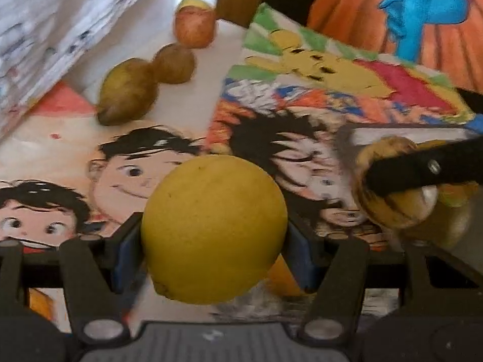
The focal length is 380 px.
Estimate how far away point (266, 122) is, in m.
0.364
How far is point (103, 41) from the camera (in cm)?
39.7
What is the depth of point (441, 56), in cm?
82.5
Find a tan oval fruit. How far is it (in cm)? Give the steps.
Position in the image: (175, 62)
Edge pixels: (173, 43), (173, 83)
Apparent span = 83 − 43 = 40 px
True span ≈ 4.5 cm
Distance from the camera = focal length × true span ÷ apparent span = 380 × 4.5 ÷ 40 = 42.8 cm
